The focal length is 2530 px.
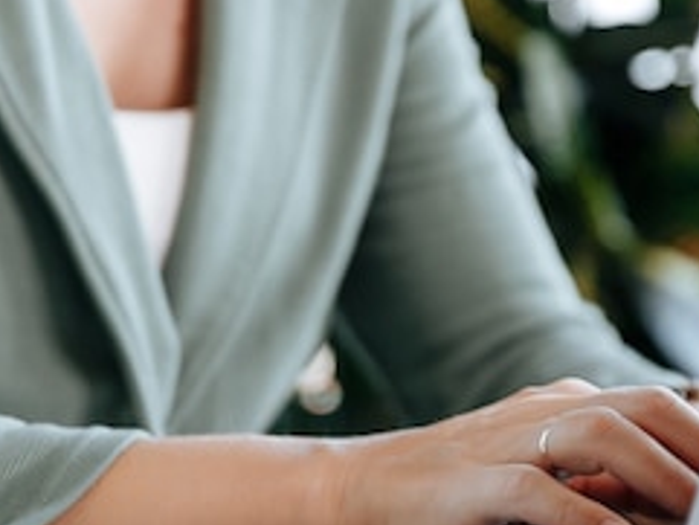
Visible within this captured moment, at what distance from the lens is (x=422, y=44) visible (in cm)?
183

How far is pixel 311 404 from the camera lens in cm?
266

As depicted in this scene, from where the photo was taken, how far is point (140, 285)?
158 centimetres

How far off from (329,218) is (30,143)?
0.96ft

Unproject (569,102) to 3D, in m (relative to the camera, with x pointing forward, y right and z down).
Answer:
(2.64, 0.23, -0.17)

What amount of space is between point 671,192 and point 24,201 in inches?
50.7

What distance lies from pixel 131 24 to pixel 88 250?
25 centimetres

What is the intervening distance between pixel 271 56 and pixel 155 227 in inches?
5.5

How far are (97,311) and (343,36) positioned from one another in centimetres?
33

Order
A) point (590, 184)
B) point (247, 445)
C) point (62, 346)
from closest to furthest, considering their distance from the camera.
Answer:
point (247, 445) < point (62, 346) < point (590, 184)

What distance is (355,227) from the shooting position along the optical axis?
1.74 meters

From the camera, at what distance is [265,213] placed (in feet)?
5.59

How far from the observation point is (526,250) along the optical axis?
5.88 feet

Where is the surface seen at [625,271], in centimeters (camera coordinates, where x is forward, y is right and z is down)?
(265, 29, 1)

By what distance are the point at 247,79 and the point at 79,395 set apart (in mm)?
241

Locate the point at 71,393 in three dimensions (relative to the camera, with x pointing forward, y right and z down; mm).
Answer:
(1584, -172, 81)

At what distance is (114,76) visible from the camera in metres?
1.73

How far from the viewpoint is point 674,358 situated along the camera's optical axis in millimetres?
2644

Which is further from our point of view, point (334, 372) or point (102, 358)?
point (334, 372)

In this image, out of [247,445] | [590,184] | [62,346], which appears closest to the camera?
[247,445]

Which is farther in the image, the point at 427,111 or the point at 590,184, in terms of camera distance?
the point at 590,184

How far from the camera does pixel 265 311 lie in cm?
171
